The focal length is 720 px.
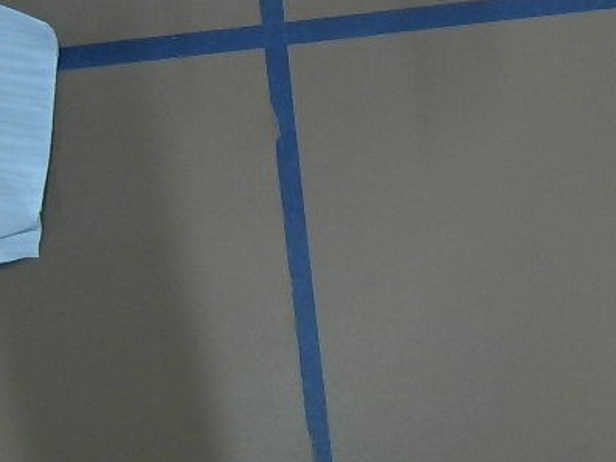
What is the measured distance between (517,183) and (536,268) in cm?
4.0

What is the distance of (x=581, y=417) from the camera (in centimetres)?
33.9

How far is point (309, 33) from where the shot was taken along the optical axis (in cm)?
30.6

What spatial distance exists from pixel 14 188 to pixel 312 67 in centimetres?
14.0

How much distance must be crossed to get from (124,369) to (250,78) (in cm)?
14.3

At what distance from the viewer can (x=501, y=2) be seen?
0.305 metres

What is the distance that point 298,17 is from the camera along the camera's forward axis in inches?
11.98

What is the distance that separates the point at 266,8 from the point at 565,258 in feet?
0.570

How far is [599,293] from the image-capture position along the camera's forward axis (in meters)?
0.329

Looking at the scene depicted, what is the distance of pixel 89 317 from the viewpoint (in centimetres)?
32.6

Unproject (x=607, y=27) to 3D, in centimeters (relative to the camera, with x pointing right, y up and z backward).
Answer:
(13.1, 8.9, -30.8)

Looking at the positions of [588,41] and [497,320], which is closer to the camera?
[588,41]

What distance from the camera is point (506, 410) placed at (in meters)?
0.337

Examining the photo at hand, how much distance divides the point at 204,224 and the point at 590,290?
0.581 ft

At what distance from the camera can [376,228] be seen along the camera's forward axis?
0.321 m

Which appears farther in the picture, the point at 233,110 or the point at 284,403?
the point at 284,403

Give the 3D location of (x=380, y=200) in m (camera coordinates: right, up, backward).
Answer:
(0.032, 0.014, -0.319)

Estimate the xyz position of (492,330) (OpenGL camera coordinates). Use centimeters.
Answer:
(8.4, -4.5, -33.1)

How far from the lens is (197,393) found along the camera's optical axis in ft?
1.091

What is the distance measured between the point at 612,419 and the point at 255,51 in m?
0.235
